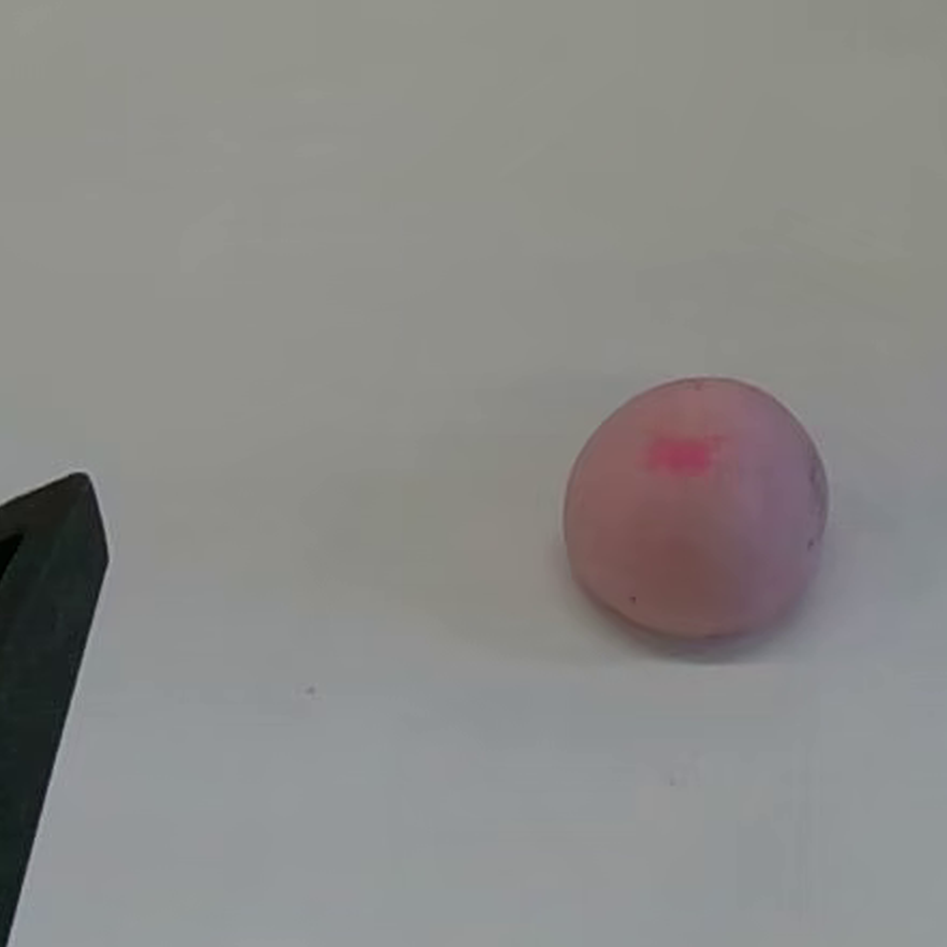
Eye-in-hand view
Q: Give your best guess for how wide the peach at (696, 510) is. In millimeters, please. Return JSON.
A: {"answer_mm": 57}
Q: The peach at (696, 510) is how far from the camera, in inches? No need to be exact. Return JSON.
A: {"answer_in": 11}
